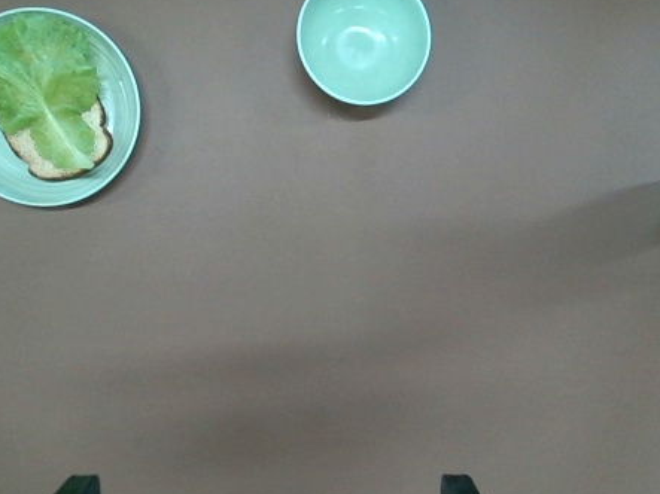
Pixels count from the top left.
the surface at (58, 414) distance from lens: 61.9 cm
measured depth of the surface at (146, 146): 61.6 cm
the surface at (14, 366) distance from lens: 61.1 cm
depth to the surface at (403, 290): 65.4 cm
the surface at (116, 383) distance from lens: 62.4 cm
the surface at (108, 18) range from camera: 60.5 cm
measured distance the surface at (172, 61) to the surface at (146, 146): 9.4 cm
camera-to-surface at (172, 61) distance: 61.5 cm
